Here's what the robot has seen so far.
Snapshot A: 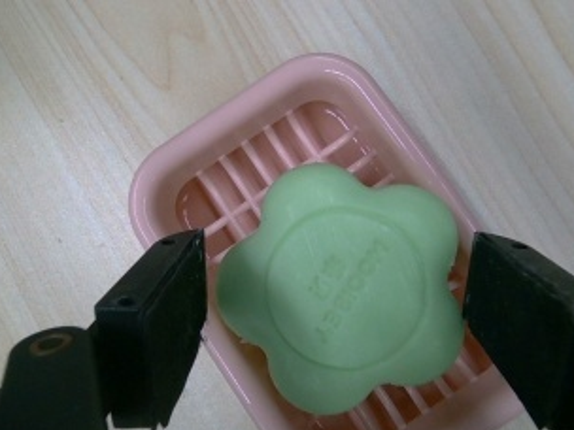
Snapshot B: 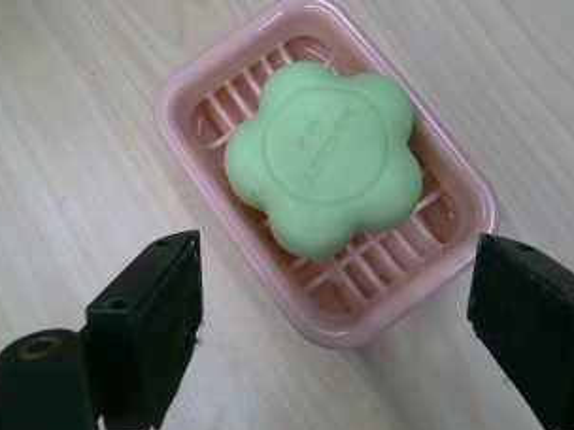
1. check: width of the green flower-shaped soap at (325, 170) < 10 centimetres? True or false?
true
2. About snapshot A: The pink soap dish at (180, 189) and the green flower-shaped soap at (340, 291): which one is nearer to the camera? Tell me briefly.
The green flower-shaped soap.
